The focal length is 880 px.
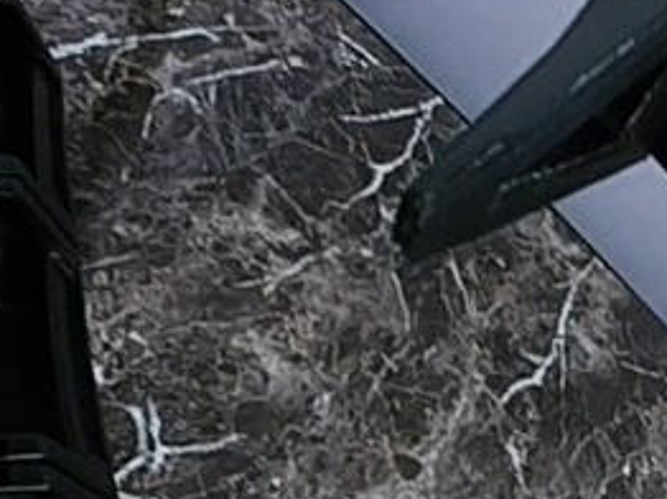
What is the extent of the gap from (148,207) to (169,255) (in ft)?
0.107

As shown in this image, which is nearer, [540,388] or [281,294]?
[281,294]

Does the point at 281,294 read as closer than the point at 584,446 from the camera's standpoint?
Yes

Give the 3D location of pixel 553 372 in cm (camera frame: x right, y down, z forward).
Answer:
(14.2, 7.9, 54.7)

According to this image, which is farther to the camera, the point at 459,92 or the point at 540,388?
the point at 459,92

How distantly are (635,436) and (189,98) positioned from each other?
1.193ft

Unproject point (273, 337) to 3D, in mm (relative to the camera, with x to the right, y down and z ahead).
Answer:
(-31, 46, 456)

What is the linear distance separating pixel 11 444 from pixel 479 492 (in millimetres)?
274

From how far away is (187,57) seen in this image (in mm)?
560

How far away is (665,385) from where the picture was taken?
60.2 cm

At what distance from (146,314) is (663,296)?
0.475 metres

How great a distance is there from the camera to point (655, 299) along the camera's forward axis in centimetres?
72.1

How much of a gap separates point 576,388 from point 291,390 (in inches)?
8.38

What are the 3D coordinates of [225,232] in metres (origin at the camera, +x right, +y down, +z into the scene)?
(-0.060, -0.009, 0.484)

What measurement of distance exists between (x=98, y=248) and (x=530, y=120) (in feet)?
1.129

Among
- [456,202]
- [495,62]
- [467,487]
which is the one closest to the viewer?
[456,202]

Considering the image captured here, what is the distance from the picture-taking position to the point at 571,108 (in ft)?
0.419

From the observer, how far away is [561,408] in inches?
20.84

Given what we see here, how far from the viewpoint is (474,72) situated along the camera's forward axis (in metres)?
0.738

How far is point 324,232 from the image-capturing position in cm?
52.2

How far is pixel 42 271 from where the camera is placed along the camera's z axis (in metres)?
0.359

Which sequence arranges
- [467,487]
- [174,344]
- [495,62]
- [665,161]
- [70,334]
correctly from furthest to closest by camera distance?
[495,62] > [467,487] > [174,344] > [70,334] > [665,161]

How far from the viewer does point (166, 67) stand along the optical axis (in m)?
0.543
